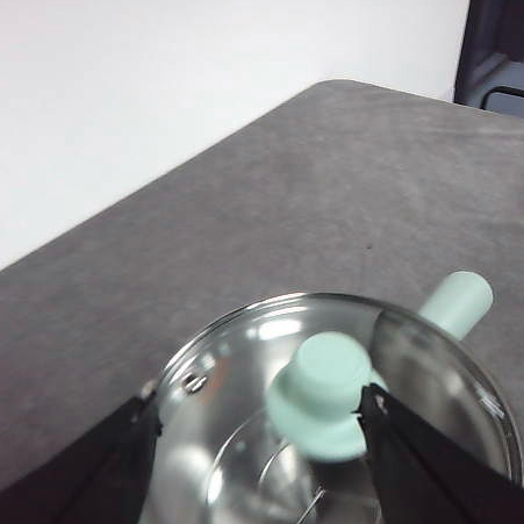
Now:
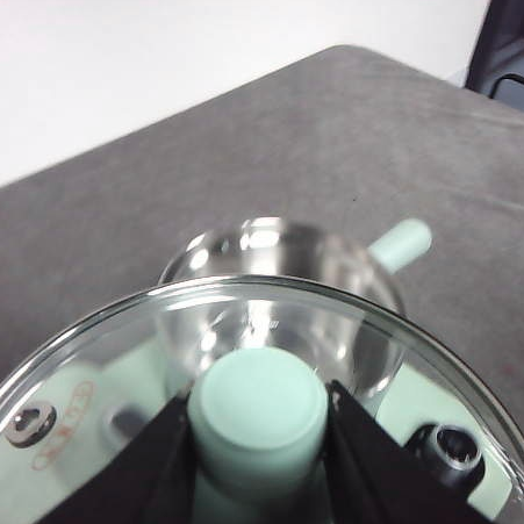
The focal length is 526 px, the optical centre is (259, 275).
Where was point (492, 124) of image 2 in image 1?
[504, 139]
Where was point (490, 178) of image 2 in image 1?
[519, 198]
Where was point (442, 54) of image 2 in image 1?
[423, 76]
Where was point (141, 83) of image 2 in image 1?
[110, 153]
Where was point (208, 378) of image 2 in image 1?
moved
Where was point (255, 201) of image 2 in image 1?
[255, 266]
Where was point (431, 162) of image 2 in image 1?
[447, 190]
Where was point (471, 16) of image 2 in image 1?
[450, 34]
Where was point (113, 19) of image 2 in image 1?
[67, 88]
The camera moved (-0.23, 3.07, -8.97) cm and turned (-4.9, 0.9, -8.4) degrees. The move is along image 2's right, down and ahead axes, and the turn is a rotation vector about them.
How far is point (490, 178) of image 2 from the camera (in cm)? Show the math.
Same point in image 1: (519, 198)
Lens distortion: small
Corrected for the turn = (519, 198) rotated by (4.9, -0.9, 8.4) degrees = (524, 191)
Disparity in x = 524 - 490 = 34 px
Pixels from centre = 524 - 259 = 265 px
Depth = (focal length * move right - pixels from centre * move ahead) / disparity = (526 * (-0.23) - 265 * (-8.97)) / 34 = (-120.98 - (-2377.05)) / 34 = 2256.07 / 34 = 66.4 cm
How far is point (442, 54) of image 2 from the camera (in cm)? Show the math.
Same point in image 1: (423, 76)
Lens distortion: small
Corrected for the turn = (423, 76) rotated by (4.9, -0.9, 8.4) degrees = (451, 51)
Disparity in x = 451 - 442 = 9 px, too small to triangulate
Estimated depth: about 125.8 cm
